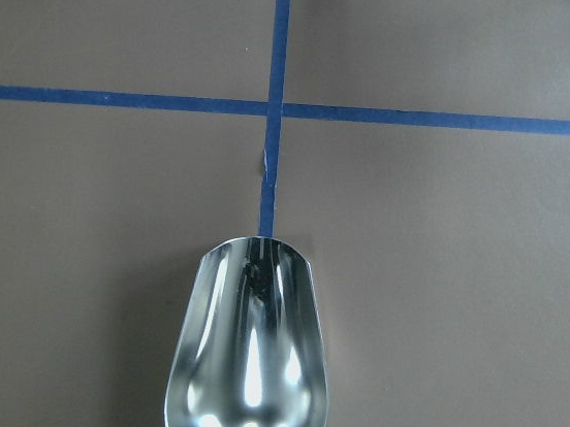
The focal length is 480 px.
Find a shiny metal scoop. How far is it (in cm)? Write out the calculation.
Position in the image: (247, 369)
Edge pixels: (181, 332), (319, 332)
Span in the image = 319 - 181 = 138 px
Real span ≈ 8.8 cm
Distance from the camera = focal length × real span / span in the image = 480 × 8.8 / 138 = 30.6 cm
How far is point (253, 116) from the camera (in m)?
0.334
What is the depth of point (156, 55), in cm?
33.7
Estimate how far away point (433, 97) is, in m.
0.334
